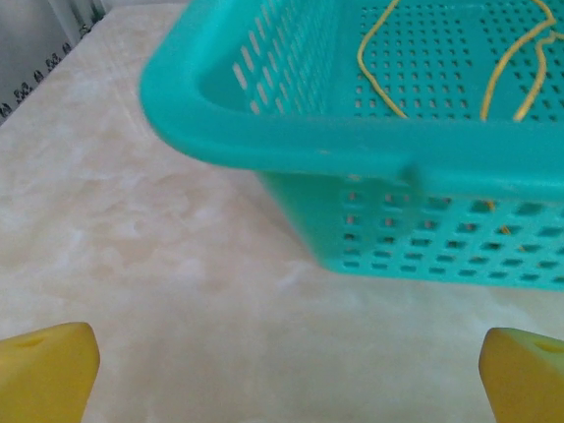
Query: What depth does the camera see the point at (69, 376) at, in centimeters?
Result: 8.6 cm.
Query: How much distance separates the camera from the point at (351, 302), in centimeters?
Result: 16.2 cm.
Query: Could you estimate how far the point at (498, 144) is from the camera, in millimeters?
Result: 64 mm.
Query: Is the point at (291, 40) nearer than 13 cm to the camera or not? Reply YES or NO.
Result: NO.
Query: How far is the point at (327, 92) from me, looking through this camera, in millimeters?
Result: 233 mm.
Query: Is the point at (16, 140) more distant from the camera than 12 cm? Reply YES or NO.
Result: YES.
